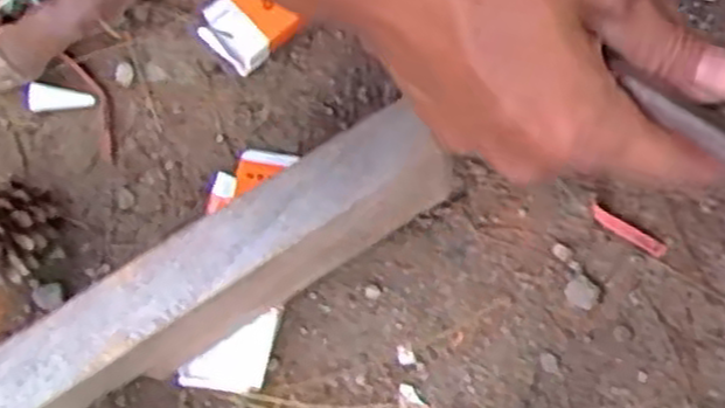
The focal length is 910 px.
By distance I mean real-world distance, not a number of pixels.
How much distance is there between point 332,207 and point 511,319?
0.133m

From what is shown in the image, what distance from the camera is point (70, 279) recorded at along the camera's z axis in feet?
1.669

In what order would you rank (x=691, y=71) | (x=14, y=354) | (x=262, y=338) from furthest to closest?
(x=262, y=338) > (x=14, y=354) > (x=691, y=71)

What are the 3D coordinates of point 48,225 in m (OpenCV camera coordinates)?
(-0.170, 0.011, 0.492)

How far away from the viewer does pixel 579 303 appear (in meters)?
0.513

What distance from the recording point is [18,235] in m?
0.479

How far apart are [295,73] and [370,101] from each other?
4.8 centimetres

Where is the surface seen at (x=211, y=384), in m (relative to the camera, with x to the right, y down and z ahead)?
(-0.081, 0.097, 0.493)

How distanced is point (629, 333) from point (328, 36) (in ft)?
0.803

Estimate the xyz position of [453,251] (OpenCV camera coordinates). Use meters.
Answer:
(0.052, 0.027, 0.517)

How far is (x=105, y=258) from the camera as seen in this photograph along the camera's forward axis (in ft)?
1.666

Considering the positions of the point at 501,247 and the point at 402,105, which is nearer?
the point at 402,105

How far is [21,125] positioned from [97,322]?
153 mm

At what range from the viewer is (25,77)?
20.61 inches

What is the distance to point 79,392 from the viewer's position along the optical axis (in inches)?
17.12

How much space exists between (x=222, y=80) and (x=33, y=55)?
0.107 meters

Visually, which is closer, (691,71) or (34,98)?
(691,71)

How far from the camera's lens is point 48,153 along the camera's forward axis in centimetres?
51.8

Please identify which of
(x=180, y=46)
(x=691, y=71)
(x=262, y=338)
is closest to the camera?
(x=691, y=71)

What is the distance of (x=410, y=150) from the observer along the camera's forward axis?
1.474 ft

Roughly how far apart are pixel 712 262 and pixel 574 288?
82mm

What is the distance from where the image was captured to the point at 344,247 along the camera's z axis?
1.587ft

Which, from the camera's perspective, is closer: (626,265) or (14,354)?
(14,354)
